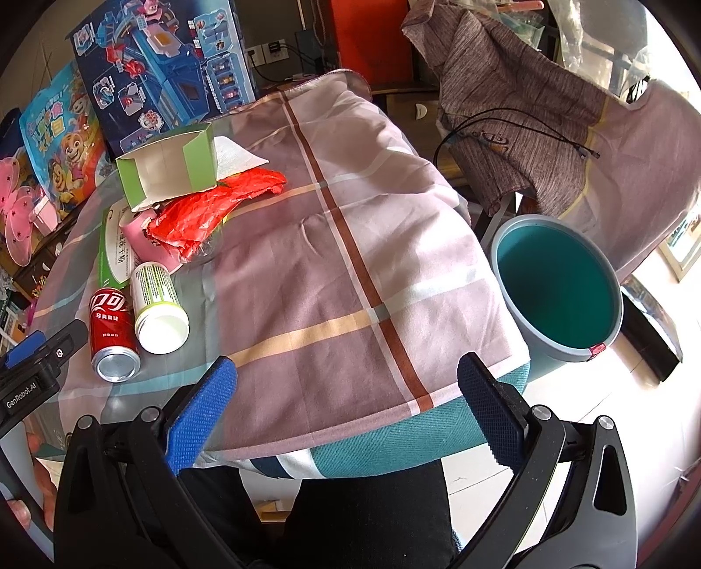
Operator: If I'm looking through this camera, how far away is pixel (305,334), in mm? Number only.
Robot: 212
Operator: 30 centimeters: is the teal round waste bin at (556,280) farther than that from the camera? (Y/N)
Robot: Y
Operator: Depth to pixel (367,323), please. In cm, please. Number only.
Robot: 21.1
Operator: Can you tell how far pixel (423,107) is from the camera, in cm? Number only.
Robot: 59.6
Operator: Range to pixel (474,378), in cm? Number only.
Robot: 9.2
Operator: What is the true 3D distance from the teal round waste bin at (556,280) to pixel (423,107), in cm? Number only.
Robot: 54.6
